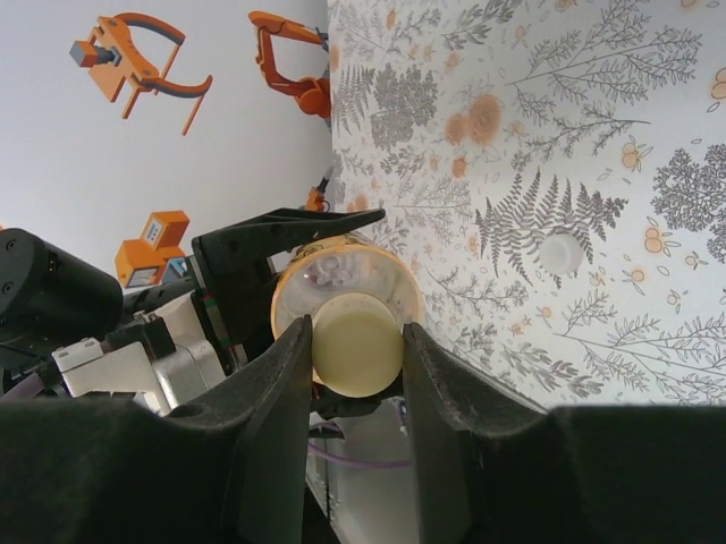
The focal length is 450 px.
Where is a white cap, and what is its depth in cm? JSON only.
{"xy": [562, 253], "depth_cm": 36.0}
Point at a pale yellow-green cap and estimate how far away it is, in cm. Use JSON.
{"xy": [357, 360], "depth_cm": 14.4}
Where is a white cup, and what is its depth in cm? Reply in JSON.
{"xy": [342, 271], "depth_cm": 17.4}
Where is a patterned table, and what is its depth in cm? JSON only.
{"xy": [635, 113], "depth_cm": 29.4}
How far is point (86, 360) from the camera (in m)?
0.168
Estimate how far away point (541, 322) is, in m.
0.390
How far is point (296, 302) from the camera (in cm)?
17.9
